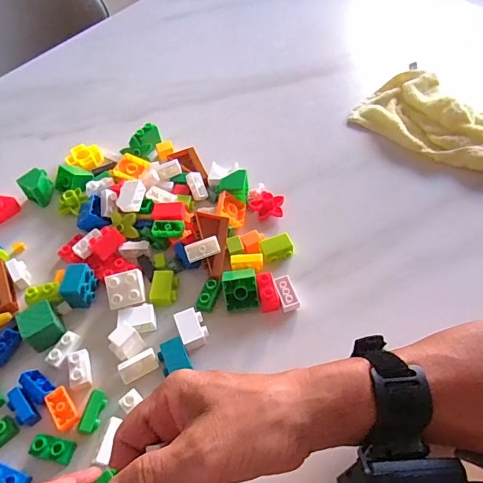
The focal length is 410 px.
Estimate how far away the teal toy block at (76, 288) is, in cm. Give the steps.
Edges: (79, 263), (79, 308)
True size ≈ 4.4 cm
Size in pixels = 308 - 263 = 45 px
Depth = focal length * true size / size in pixels = 410 * 4.4 / 45 = 40.1 cm
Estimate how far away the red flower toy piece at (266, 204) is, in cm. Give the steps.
Edges: (248, 202), (283, 202)
True size ≈ 3.9 cm
Size in pixels = 283 - 248 = 35 px
Depth = focal length * true size / size in pixels = 410 * 3.9 / 35 = 45.7 cm
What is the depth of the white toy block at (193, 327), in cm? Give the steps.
Edges: (184, 310), (199, 347)
True size ≈ 3.6 cm
Size in pixels = sqrt((199 - 184)^2 + (347 - 310)^2) = 40 px
Depth = focal length * true size / size in pixels = 410 * 3.6 / 40 = 36.9 cm
